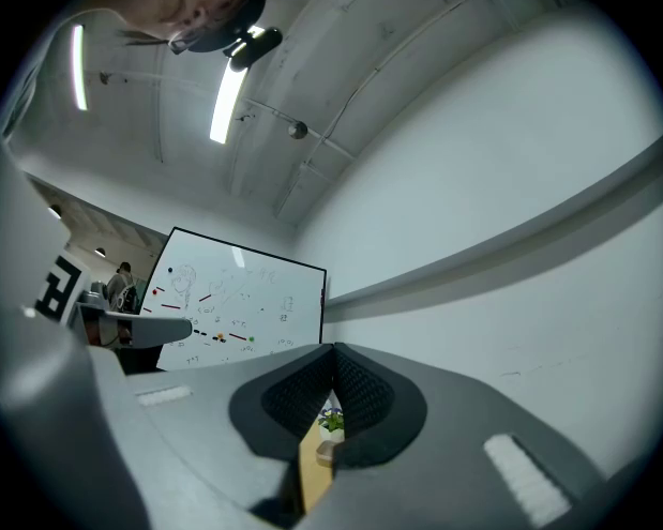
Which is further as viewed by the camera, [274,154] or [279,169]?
[279,169]

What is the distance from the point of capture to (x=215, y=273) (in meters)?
0.89

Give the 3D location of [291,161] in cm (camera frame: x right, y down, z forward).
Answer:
(-55.1, -142.7, 196.0)

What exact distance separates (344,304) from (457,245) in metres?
0.96

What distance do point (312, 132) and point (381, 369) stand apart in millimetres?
1917

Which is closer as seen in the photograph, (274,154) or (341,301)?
(341,301)

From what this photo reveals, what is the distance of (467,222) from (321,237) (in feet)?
4.55

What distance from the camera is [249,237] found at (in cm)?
235.7

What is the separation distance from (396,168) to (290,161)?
1.59 metres

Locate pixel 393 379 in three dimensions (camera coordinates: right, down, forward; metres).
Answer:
(0.029, 0.054, 0.063)

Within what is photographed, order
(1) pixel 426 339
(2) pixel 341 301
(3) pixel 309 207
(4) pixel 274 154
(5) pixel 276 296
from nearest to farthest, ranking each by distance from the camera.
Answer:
(1) pixel 426 339, (5) pixel 276 296, (2) pixel 341 301, (4) pixel 274 154, (3) pixel 309 207

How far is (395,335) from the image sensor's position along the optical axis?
0.82 metres

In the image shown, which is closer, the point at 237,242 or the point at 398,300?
the point at 398,300

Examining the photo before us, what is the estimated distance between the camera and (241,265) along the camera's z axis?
99.4cm

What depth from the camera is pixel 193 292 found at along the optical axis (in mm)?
783

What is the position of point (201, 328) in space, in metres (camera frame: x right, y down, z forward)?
(-0.733, 0.359, 0.742)

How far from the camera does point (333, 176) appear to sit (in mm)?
1897

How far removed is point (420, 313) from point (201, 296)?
4.019ft

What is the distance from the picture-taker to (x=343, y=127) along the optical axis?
1.35 meters

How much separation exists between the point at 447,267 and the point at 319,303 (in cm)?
84.7

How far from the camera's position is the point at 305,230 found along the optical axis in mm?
2341

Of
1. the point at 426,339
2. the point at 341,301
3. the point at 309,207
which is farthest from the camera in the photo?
the point at 309,207

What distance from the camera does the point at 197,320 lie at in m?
0.74
